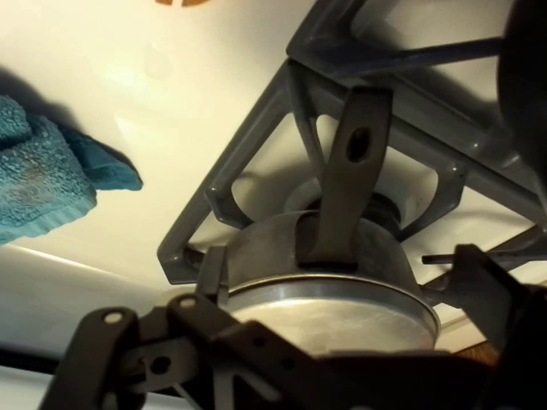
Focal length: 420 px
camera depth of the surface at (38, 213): 24.8 cm
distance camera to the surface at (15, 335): 33.2 cm
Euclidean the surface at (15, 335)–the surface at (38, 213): 14.7 cm
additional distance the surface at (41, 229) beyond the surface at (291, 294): 3.5 cm
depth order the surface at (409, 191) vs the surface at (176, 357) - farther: The surface at (409, 191)
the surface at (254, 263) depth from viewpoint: 24.2 cm
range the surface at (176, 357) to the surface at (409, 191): 24.4 cm
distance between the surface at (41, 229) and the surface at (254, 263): 13.6 cm
